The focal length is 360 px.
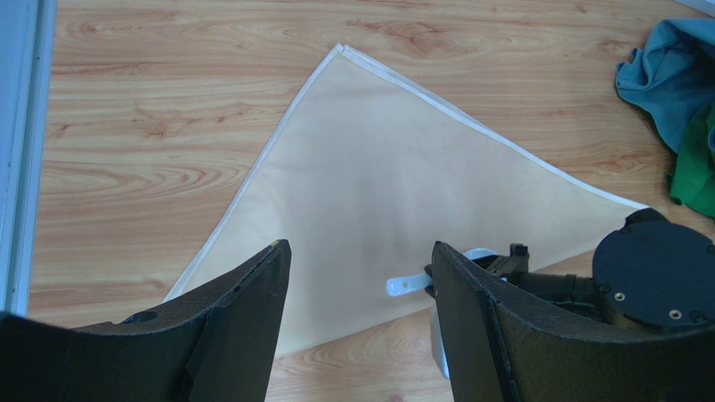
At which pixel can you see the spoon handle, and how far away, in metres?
(409, 285), 0.376 metres

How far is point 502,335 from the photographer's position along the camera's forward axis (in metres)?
0.076

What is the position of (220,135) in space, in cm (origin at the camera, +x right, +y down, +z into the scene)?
(-16.1, -7.8, 41.1)

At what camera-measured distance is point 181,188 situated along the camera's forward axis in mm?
390

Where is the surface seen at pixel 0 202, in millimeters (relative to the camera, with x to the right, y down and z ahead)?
(-359, -1, 356)

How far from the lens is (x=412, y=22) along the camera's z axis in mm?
492

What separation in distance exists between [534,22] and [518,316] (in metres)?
0.584

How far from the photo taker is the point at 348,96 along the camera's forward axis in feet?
1.472

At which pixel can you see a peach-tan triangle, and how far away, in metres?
[395, 185], 0.432 metres

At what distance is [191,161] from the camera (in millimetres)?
399

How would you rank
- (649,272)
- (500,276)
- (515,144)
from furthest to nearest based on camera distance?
(515,144) → (500,276) → (649,272)

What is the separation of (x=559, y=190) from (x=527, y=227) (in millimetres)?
74

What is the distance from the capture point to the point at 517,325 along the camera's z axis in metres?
0.069

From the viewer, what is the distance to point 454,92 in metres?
0.477

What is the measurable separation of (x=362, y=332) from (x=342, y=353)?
0.097ft

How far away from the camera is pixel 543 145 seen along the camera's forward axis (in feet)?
1.582

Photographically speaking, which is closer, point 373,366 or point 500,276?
point 500,276

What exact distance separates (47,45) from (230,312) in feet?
1.626
